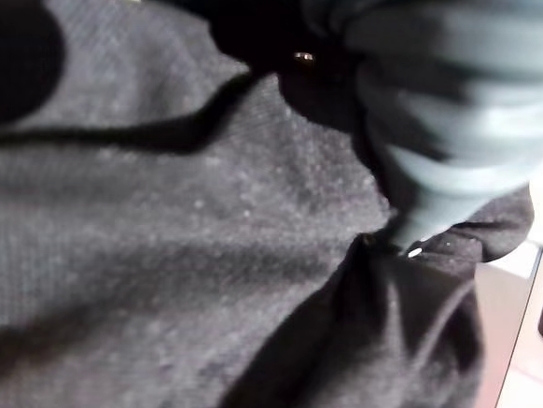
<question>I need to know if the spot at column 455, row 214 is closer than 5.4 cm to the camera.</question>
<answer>no</answer>
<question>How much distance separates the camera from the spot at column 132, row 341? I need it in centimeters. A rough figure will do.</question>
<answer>8</answer>
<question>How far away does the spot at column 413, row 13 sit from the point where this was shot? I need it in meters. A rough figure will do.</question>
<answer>0.06</answer>
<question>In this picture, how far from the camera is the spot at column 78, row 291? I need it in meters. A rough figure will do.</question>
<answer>0.08</answer>
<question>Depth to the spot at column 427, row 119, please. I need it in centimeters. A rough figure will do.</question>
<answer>6</answer>
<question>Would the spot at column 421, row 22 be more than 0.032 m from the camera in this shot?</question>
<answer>yes</answer>
